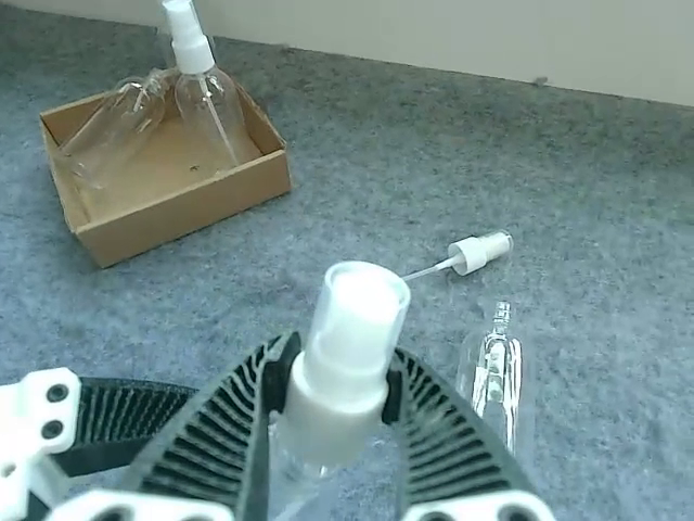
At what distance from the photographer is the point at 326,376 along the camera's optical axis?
0.362ft

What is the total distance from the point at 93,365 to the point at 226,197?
149 mm

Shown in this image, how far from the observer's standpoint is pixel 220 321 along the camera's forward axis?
341 mm

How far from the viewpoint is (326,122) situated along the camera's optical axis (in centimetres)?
45.9

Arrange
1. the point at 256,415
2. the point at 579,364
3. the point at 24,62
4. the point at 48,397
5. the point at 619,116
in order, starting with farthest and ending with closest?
the point at 24,62
the point at 619,116
the point at 579,364
the point at 48,397
the point at 256,415

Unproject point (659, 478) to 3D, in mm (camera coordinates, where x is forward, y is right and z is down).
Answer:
(274, 169, 122)

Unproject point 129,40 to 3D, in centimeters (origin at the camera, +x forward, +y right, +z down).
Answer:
(54.6, -25.6, -24.5)

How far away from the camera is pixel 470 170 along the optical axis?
41.6 centimetres

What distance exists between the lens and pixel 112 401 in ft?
0.47

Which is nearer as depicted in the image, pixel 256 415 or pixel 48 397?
pixel 256 415

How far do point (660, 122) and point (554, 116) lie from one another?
0.10m

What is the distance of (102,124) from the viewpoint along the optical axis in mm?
414

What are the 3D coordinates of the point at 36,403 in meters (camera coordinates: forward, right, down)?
(0.134, -0.089, 0.039)

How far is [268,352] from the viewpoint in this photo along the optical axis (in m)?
0.12

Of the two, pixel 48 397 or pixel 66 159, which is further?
pixel 66 159

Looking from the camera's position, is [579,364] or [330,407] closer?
[330,407]

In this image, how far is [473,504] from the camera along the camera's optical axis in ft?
0.25

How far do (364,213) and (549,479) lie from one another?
22.3 cm

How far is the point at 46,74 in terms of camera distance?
1.687 ft

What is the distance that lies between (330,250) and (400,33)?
10.11 inches

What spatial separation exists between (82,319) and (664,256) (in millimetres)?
420

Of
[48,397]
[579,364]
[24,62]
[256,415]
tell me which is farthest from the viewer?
[24,62]

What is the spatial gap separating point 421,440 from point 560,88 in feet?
1.55
